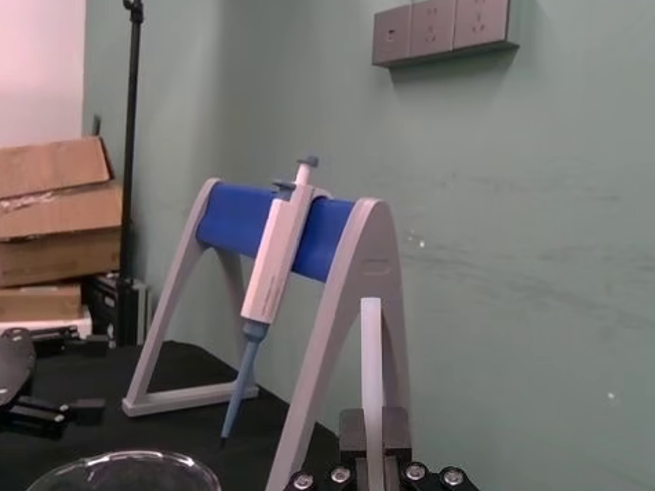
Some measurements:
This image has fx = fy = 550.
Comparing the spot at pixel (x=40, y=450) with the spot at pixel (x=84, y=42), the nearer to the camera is the spot at pixel (x=40, y=450).
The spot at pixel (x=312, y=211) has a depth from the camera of 46 centimeters.
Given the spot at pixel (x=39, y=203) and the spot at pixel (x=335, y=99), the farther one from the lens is the spot at pixel (x=39, y=203).
